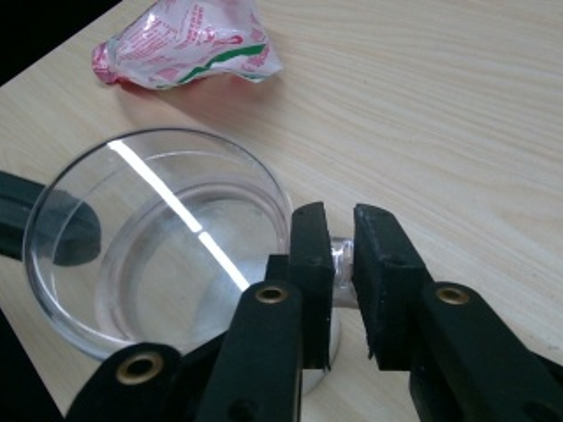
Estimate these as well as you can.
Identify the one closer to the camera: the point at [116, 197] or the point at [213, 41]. point at [116, 197]
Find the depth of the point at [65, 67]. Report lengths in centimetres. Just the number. 42.9
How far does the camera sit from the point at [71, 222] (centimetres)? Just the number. 12.2
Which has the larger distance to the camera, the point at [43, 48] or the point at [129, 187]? point at [43, 48]
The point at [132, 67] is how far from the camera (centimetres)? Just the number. 30.6
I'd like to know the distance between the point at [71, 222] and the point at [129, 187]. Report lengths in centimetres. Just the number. 2.0
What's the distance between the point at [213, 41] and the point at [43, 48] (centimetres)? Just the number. 36.3
